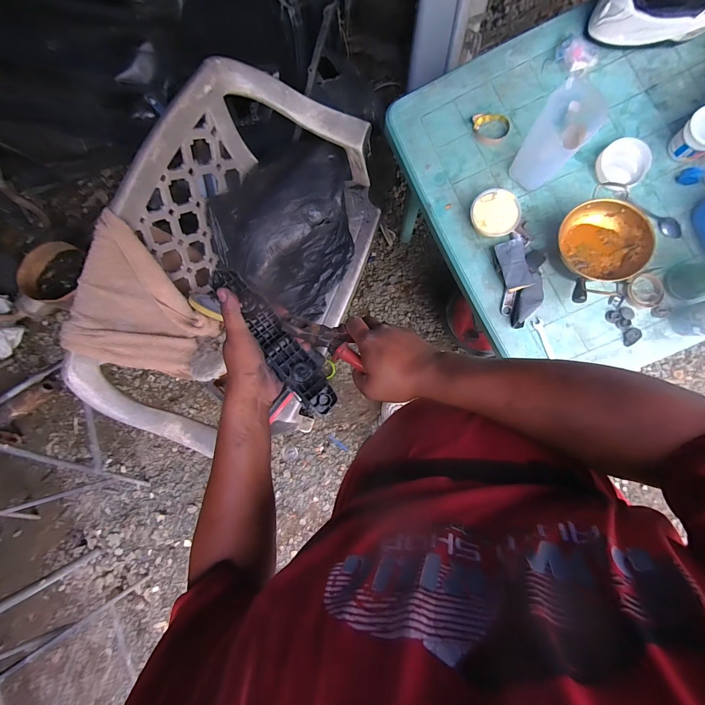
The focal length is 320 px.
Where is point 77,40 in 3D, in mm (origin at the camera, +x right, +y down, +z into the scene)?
(-988, -1119, 1144)

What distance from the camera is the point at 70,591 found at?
58.02 inches

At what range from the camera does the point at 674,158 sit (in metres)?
0.760

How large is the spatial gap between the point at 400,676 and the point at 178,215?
111.2 cm

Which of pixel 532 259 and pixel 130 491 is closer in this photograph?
pixel 532 259

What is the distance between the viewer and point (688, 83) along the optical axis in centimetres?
76.9

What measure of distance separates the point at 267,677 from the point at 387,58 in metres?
2.052

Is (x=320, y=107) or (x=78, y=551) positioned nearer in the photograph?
(x=320, y=107)

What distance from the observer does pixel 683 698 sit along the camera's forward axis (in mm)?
123

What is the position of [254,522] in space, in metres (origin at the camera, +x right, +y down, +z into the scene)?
(-0.119, 0.206, 0.387)

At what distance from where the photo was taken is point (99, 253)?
31.96 inches

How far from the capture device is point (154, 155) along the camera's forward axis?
2.738ft

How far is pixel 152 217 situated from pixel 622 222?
1180 millimetres

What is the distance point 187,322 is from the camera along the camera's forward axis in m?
1.015

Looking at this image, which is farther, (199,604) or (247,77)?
(247,77)

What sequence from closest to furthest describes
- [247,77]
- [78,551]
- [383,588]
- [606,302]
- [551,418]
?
[383,588] → [551,418] → [606,302] → [247,77] → [78,551]

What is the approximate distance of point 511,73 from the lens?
813mm

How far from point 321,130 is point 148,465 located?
161.7cm

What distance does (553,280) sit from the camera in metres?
0.782

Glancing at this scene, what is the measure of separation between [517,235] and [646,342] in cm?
38.7

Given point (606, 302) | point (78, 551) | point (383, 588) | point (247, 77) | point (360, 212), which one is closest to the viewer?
point (383, 588)

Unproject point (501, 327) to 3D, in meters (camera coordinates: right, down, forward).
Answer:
(0.365, -0.061, 0.782)

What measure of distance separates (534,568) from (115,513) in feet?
6.345
